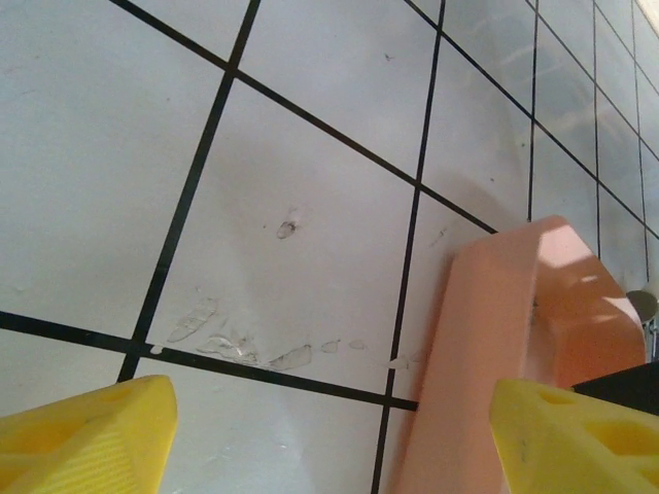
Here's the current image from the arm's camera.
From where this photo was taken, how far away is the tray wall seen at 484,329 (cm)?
The depth is 16.4 cm.
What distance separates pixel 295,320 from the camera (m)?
Pixel 295,320 sits about 0.146 m away.
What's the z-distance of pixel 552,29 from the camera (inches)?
Depth: 12.8 in.
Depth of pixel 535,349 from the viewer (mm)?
About 232 mm from the camera.
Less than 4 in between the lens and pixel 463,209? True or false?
false
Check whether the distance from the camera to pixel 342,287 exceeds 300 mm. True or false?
false
